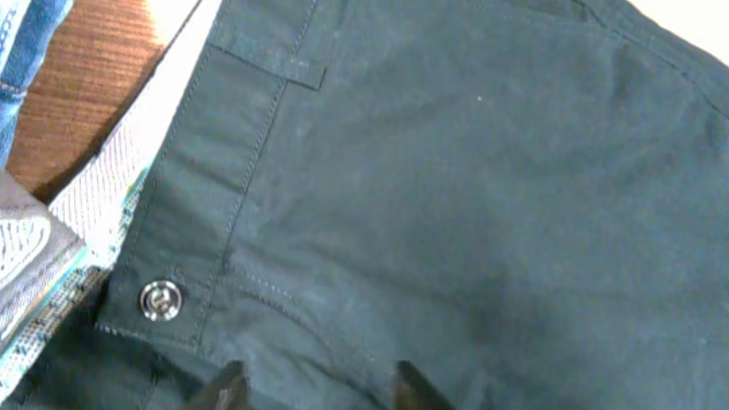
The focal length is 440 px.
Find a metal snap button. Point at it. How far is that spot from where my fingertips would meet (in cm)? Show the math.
Where the fingertips would meet: at (320, 382), depth: about 9.5 cm
Metal snap button: at (163, 297), depth: about 18.0 cm
Ahead = object depth - fingertip depth = 18.0 - 9.5 = 8.5 cm
Right of the fingertips: about -6.6 cm
Down from the fingertips: about -0.5 cm
Total distance = sqrt(ahead^2 + right^2 + down^2) = sqrt(8.5^2 + (-6.6)^2 + (-0.5)^2) = 10.8 cm
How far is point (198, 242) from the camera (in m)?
0.19
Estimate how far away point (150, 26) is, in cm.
18.5
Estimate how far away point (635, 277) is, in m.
0.23
